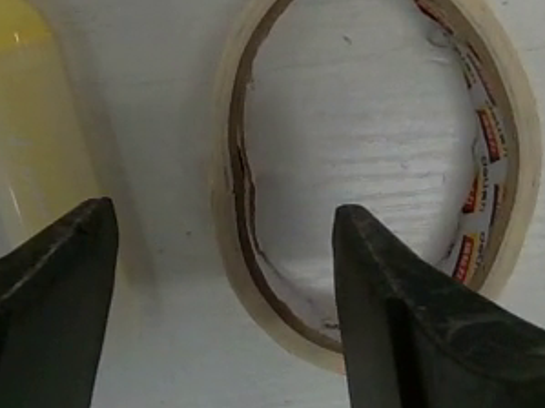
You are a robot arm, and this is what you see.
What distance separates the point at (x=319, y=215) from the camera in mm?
183 mm
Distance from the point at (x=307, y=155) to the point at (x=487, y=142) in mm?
44 mm
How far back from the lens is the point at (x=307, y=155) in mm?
178 mm
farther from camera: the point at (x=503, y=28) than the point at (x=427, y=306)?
Yes
